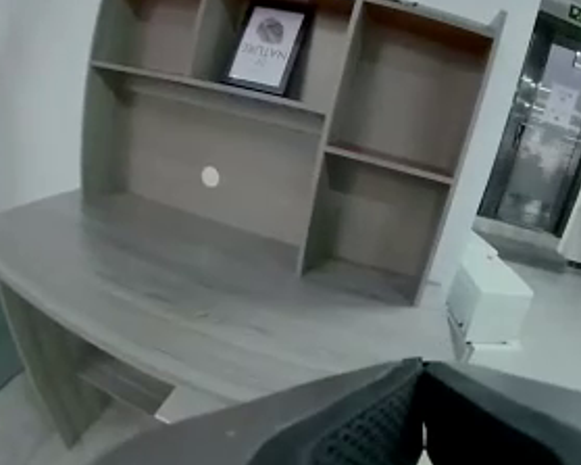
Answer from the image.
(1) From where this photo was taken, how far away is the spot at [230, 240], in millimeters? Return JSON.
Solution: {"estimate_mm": 776}
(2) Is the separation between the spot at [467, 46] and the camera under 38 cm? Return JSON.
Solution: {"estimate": false}
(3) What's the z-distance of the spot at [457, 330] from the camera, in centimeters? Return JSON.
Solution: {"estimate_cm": 123.3}
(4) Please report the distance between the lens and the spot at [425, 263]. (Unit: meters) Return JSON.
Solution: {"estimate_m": 0.589}
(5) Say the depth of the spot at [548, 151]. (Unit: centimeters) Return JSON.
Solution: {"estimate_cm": 239.1}
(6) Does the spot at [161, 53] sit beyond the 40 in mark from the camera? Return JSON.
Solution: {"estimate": false}
